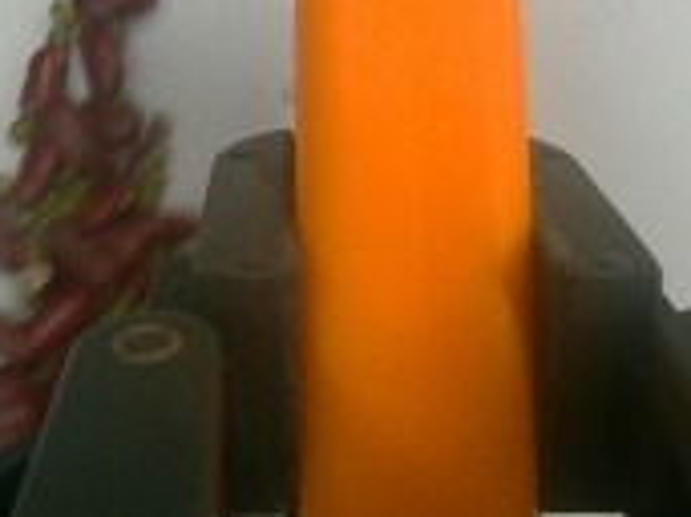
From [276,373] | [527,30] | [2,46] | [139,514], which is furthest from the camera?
[527,30]

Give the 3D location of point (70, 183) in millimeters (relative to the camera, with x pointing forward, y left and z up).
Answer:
(165, 52, 14)

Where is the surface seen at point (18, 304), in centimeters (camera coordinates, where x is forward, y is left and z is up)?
(15.9, 6.0, -0.8)

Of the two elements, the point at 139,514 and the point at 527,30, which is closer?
the point at 139,514

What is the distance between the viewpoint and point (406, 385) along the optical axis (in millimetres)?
76

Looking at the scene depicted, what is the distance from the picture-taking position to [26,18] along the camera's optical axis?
0.169 meters

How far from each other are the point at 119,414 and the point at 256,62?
0.128 meters

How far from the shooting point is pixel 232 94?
0.581ft

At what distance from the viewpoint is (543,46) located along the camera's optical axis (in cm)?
20.0

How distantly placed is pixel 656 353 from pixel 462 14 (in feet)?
0.106

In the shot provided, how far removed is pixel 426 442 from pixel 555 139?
134mm

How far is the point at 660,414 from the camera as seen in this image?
2.80 inches

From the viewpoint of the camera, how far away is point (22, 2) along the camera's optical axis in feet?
0.555

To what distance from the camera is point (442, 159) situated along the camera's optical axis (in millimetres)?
74

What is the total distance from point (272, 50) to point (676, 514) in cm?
13.5

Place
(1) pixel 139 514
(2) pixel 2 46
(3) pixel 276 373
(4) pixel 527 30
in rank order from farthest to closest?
(4) pixel 527 30 > (2) pixel 2 46 > (3) pixel 276 373 > (1) pixel 139 514

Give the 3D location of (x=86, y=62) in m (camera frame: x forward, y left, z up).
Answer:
(0.169, 0.051, 0.039)

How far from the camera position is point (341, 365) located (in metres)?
0.076

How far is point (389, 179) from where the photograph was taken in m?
0.074

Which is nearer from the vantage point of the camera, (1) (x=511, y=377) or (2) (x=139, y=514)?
(2) (x=139, y=514)

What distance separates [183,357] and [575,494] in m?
0.038

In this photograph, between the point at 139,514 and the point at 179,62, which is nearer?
the point at 139,514
